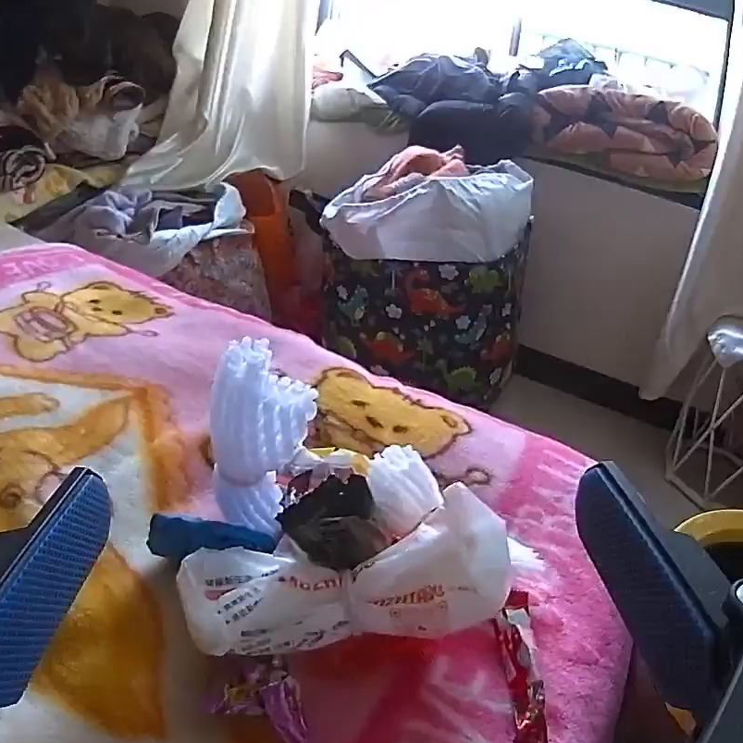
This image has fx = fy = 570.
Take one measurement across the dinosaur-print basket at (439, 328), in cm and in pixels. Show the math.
Physical size: about 50.5 cm
Edge pixels: (323, 311), (519, 317)
Size in pixels = sqrt((519 - 323)^2 + (317 - 311)^2) = 196 px
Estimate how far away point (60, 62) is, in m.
1.424
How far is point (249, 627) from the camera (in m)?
0.227
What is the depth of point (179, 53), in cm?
176.5
